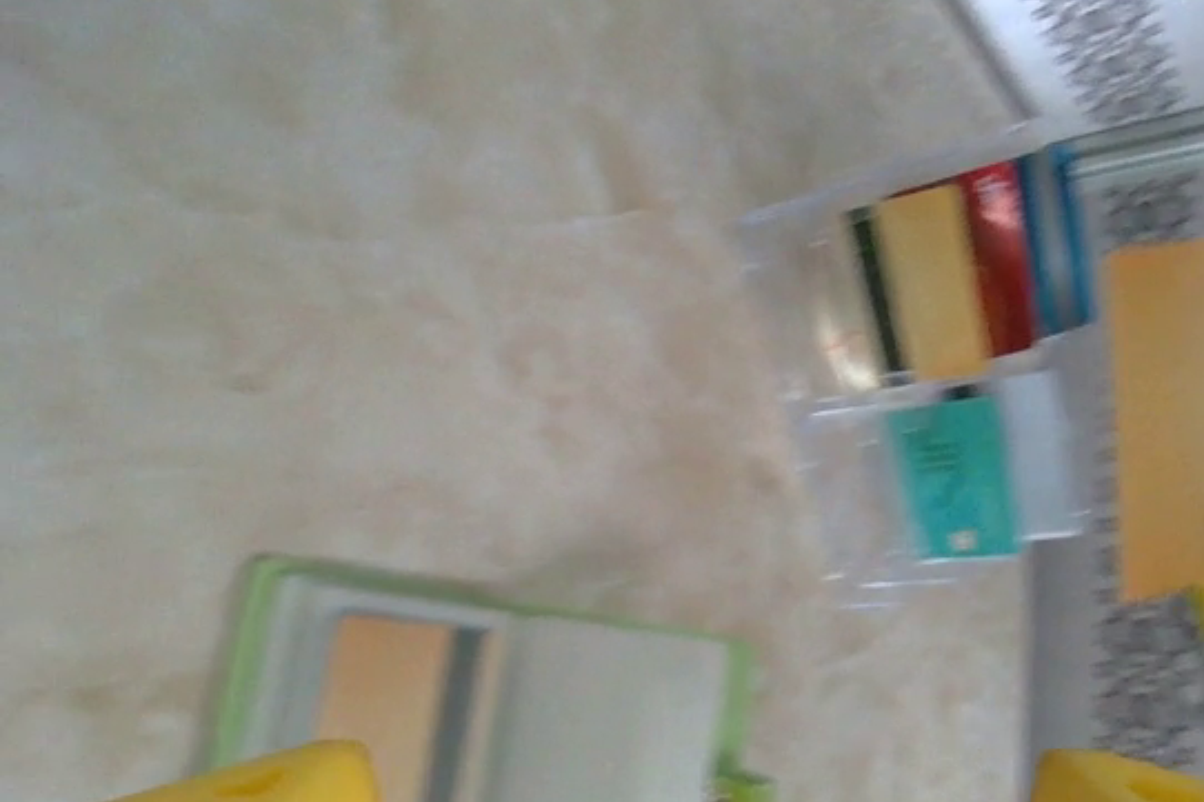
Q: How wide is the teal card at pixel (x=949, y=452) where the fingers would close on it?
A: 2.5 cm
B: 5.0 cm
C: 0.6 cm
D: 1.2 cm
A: B
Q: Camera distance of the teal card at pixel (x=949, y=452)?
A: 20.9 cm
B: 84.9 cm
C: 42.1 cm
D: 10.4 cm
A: C
